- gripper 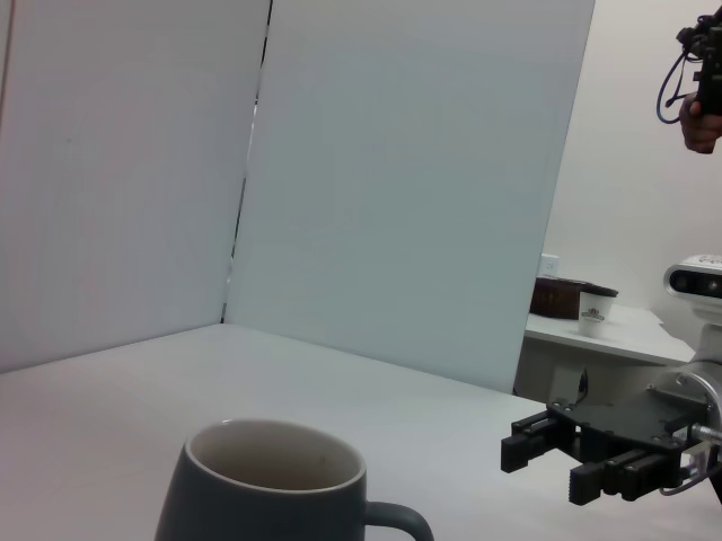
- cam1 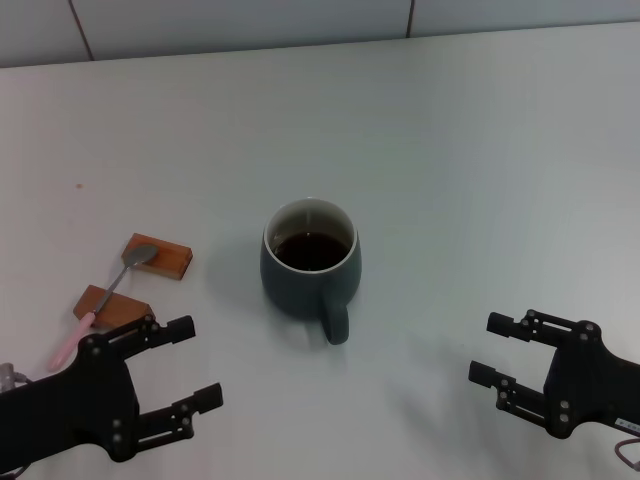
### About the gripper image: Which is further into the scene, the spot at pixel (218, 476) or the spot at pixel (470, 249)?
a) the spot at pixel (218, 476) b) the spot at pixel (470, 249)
b

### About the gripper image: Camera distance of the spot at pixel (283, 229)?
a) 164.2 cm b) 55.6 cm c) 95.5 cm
c

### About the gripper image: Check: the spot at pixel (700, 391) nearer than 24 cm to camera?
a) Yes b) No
b

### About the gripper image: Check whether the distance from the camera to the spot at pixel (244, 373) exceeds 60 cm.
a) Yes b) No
a

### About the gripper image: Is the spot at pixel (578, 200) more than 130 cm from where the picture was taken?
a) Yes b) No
a

